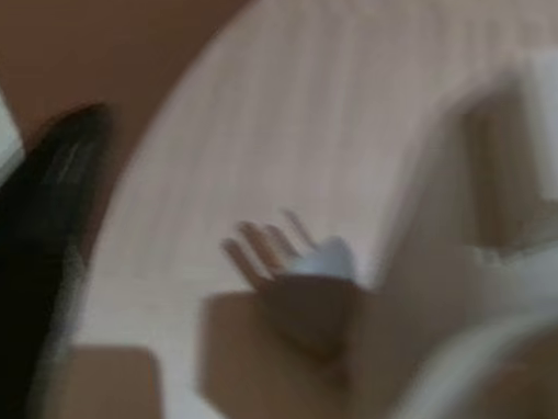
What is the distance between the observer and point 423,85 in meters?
0.318

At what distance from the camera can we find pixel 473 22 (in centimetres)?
33.9

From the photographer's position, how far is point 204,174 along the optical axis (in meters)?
0.277

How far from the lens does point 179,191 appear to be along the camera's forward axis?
0.273 m

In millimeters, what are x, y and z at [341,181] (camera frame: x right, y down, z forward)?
(25, -11, 284)

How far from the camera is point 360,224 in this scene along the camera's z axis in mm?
274

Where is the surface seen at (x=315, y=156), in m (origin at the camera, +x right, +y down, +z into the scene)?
(0.015, -0.022, 0.288)

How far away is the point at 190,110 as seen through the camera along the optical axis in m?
0.295

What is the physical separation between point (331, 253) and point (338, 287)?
0.037ft

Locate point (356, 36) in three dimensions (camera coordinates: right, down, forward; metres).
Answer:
(0.036, -0.080, 0.325)

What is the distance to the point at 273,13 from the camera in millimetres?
327

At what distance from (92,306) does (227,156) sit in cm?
7.8

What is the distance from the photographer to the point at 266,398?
0.768 ft

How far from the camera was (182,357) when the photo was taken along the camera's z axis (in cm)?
23.9
